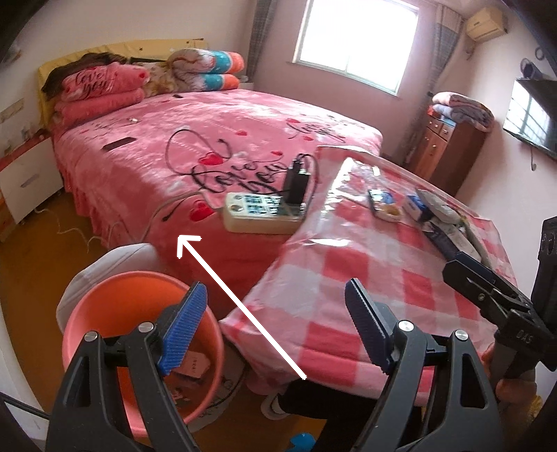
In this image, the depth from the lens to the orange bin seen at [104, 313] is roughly 21 cm.
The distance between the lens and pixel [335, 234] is 27 cm.
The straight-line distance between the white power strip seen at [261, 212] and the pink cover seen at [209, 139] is 48 cm.
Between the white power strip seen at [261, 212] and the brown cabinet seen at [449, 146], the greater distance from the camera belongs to the brown cabinet.
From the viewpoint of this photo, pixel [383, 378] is 14 cm away.
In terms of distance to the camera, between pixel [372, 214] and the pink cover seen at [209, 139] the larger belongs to the pink cover seen at [209, 139].
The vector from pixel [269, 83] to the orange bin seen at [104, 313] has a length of 311 cm.
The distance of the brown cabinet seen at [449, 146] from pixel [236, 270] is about 177 cm.
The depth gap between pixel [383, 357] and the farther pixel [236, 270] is 29 cm.
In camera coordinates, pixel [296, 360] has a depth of 15 cm.
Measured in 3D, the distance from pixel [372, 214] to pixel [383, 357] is 29 cm.
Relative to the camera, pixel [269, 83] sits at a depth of 248 cm.
